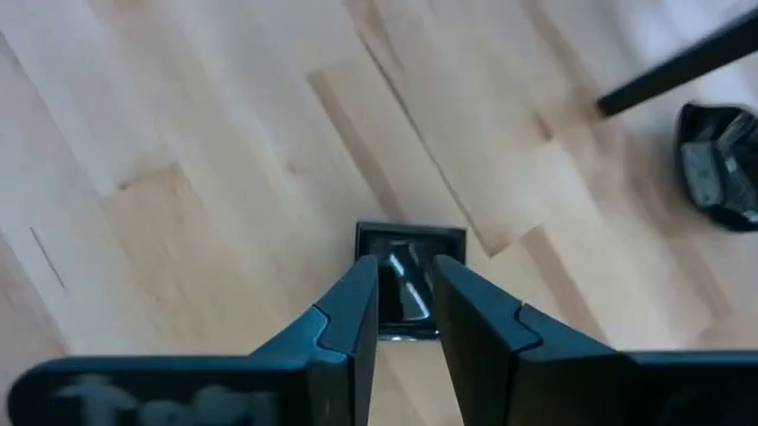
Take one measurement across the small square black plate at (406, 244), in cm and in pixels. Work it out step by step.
Physical span: about 6.2 cm
Edges: (410, 225), (410, 339)
Span in the image = 339 - 225 = 114 px
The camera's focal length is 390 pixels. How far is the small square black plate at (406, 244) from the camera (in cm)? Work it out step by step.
Depth = focal length * physical span / span in the image = 390 * 6.2 / 114 = 21.2 cm
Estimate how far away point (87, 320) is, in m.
0.20
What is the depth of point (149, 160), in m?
0.21
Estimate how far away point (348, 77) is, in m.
0.24
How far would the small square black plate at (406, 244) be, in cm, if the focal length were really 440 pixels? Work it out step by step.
Depth = focal length * physical span / span in the image = 440 * 6.2 / 114 = 23.9 cm
